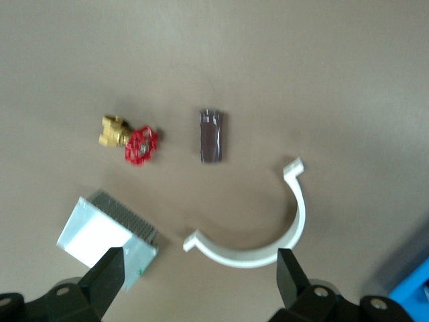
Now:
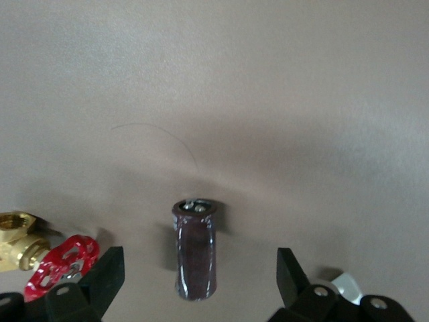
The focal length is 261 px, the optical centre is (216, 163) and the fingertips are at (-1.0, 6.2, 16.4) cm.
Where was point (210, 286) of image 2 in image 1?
[218, 156]
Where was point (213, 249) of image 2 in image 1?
[220, 136]
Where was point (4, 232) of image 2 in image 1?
[110, 122]
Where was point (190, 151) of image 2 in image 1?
[210, 83]
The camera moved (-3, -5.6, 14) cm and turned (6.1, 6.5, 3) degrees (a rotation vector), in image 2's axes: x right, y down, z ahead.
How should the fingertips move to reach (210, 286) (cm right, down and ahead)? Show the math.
In image 1: (218, 156)
Lens distortion: small
Corrected for the turn = (218, 156) rotated by (-6.1, -6.5, -3) degrees = (189, 185)
Disparity in y = 185 − 286 = -101 px
Pixels from centre = 185 − 163 = 22 px
Depth = (focal length × move down − pixels from centre × move ahead) ÷ disparity = (261 × (-5.6) − 22 × 14) ÷ (-101) = (-1461.6 − 308) ÷ (-101) = -1769.6 ÷ (-101) = 17.5 cm
Right of the camera = (x − centre x) × depth ÷ focal length = (210 − 216) × 17.5 ÷ 261 = -0.4 cm
Down from the camera = (y − centre y) × depth ÷ focal length = (286 − 163) × 17.5 ÷ 261 = 8.2 cm
From the fingertips = (right, down, depth) − fingertips = (-0.4, 8.2, 17.5) − (-1.0, 6.2, 16.4) = (0.6, 2.0, 1.1) cm
Is that point where the fingertips would close? no
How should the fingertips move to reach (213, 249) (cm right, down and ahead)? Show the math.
In image 1: (220, 136)
Lens distortion: small
Corrected for the turn = (220, 136) rotated by (-6.1, -6.5, -3) degrees = (190, 164)
Disparity in y = 164 − 249 = -85 px
Pixels from centre = 164 − 163 = 1 px
Depth = (focal length × move down − pixels from centre × move ahead) ÷ disparity = (261 × (-5.6) − 1 × 14) ÷ (-85) = (-1461.6 − 14) ÷ (-85) = -1475.6 ÷ (-85) = 17.4 cm
Right of the camera = (x − centre x) × depth ÷ focal length = (213 − 216) × 17.4 ÷ 261 = -0.2 cm
Down from the camera = (y − centre y) × depth ÷ focal length = (249 − 163) × 17.4 ÷ 261 = 5.7 cm
From the fingertips = (right, down, depth) − fingertips = (-0.2, 5.7, 17.4) − (-1.0, 6.2, 16.4) = (0.8, -0.5, 1.0) cm
Is that point where the fingertips would close? maybe
